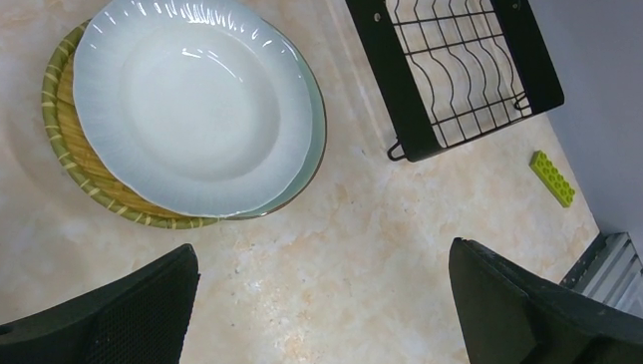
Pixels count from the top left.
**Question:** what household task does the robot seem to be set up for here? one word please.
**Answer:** dishes

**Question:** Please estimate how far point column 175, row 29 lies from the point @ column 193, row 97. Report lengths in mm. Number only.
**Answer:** 53

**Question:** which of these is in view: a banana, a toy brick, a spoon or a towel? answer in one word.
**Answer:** brick

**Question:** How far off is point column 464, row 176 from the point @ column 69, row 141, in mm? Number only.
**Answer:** 442

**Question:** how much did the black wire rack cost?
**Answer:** i can't tell its price from a photo.

